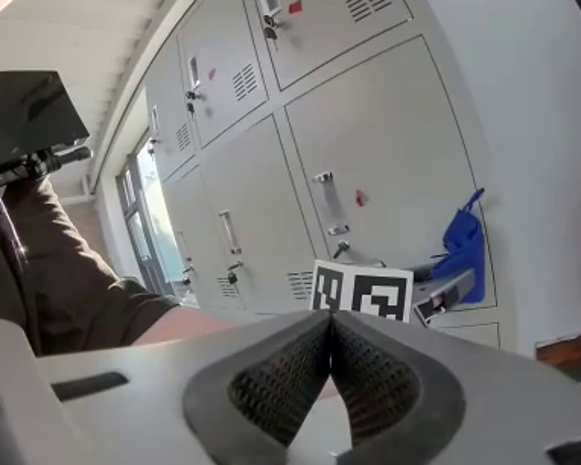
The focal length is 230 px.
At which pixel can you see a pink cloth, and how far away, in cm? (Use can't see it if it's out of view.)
can't see it
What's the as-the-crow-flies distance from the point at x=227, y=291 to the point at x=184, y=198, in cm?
30
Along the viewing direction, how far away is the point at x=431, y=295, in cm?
20
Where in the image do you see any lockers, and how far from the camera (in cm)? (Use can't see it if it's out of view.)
x=309, y=125, 37 cm
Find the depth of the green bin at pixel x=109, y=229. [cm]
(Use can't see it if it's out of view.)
can't see it
